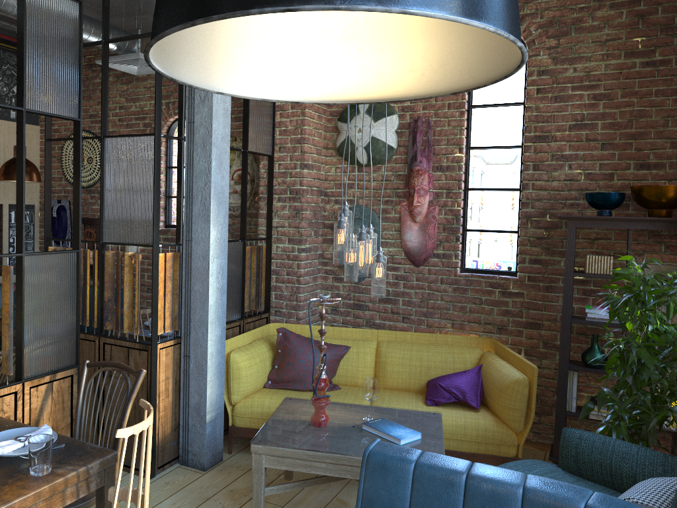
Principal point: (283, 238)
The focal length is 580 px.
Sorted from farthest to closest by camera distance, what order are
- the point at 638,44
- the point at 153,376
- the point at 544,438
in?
the point at 544,438
the point at 638,44
the point at 153,376

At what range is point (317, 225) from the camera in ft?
15.6

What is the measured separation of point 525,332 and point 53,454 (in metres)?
3.26

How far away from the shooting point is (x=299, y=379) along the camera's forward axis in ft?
13.4

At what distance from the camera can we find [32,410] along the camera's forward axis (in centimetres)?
278

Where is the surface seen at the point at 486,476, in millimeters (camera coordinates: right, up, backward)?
(657, -764, -1873)

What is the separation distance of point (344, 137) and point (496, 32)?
159 inches

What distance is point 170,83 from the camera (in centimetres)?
561

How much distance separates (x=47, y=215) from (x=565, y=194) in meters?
3.54

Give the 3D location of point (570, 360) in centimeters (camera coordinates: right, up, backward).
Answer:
(193, -81, -390)

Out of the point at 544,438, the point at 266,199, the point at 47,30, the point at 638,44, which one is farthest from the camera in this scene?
the point at 266,199

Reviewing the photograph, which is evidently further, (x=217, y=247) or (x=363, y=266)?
(x=217, y=247)

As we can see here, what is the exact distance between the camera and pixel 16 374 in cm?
273

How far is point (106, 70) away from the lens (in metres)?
3.65

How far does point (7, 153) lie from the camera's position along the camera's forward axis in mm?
6185

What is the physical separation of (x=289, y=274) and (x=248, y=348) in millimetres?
792

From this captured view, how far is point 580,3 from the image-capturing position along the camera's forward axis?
3.92 metres

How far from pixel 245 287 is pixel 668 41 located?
128 inches

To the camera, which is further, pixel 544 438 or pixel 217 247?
pixel 544 438

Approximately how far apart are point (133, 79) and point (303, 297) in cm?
292

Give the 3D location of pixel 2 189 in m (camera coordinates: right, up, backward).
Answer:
(-2.97, 0.52, -6.16)

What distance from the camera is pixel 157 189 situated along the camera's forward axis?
347cm

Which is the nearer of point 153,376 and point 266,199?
point 153,376
